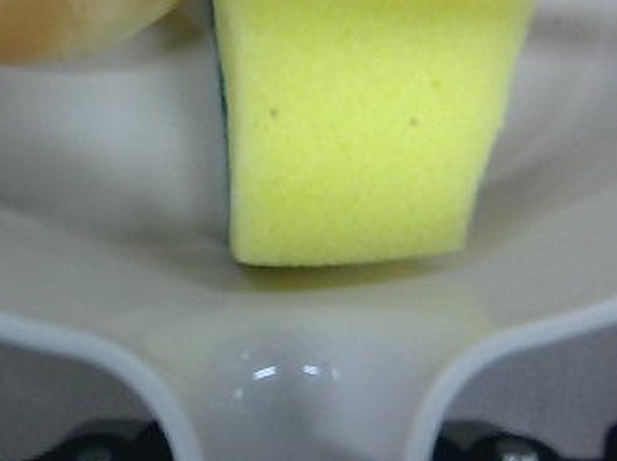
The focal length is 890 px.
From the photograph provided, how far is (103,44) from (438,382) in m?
0.084

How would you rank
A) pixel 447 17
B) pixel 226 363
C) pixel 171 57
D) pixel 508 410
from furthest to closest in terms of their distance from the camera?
pixel 508 410 > pixel 171 57 > pixel 447 17 > pixel 226 363

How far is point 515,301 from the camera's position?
142mm

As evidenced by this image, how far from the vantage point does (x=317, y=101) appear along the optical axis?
0.481ft

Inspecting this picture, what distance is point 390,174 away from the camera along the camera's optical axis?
15.1cm

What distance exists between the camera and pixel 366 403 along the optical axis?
0.402 feet

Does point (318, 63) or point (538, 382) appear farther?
point (538, 382)

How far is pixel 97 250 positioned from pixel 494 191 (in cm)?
7.8

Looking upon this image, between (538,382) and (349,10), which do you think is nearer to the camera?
(349,10)

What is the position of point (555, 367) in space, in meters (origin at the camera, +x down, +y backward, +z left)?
(0.038, -0.264, -0.069)

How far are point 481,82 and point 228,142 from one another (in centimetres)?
4.6

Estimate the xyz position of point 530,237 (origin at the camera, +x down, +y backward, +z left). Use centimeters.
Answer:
(0.1, -16.4, -3.9)

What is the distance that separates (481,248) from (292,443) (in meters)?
0.059

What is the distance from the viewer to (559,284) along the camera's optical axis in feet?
0.481

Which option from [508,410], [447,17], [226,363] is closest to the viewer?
[226,363]

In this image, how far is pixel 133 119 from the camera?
171 mm

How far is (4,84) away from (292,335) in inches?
3.14

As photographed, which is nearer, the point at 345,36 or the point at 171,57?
the point at 345,36

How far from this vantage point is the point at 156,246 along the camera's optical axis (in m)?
0.170

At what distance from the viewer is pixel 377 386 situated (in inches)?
4.87

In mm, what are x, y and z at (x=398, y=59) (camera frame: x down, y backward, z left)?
(-28, -148, -15)

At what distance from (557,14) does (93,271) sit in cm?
10.8

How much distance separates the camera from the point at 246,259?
0.155 meters
